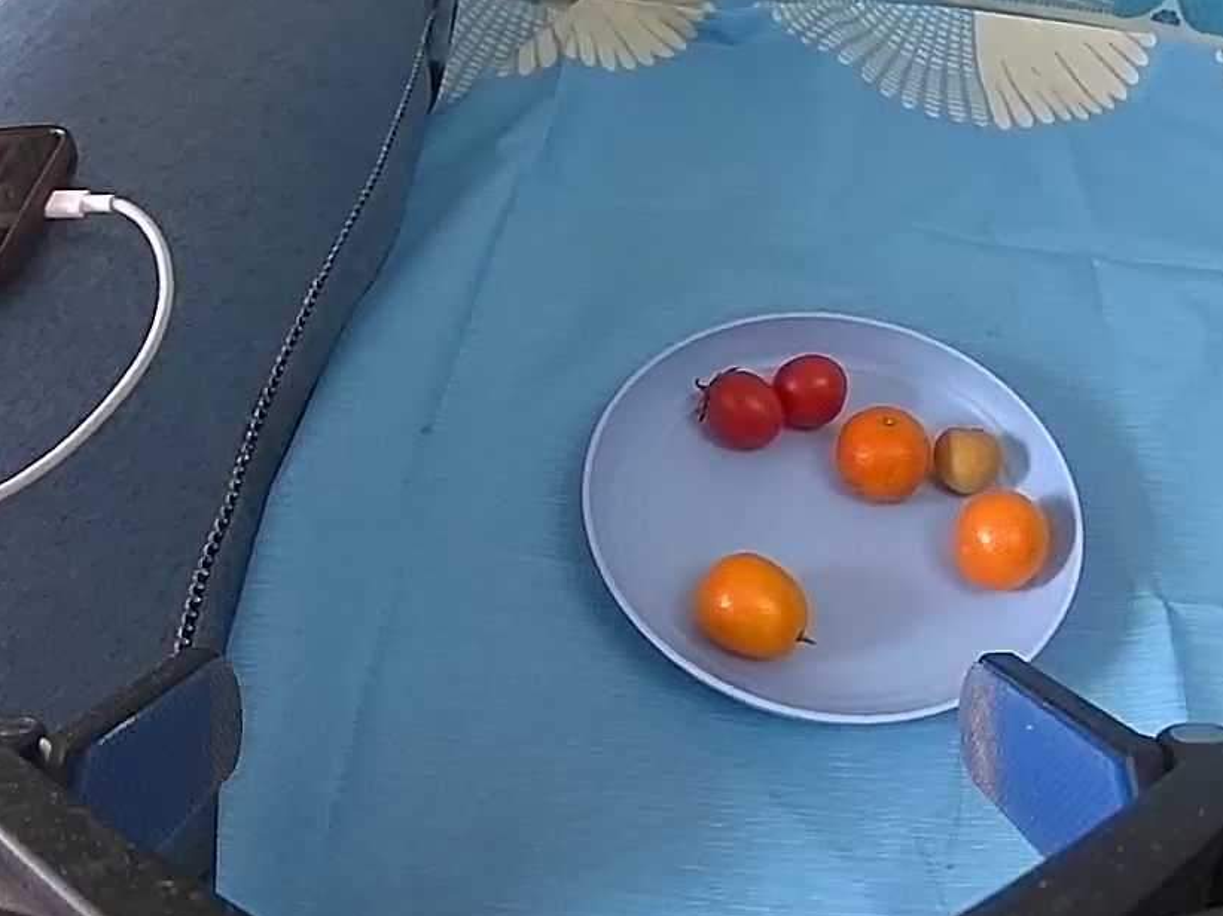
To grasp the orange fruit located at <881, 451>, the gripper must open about 3.9 cm.
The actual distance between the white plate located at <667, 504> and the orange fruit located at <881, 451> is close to 8.7 cm.
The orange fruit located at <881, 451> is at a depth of 42.7 cm.
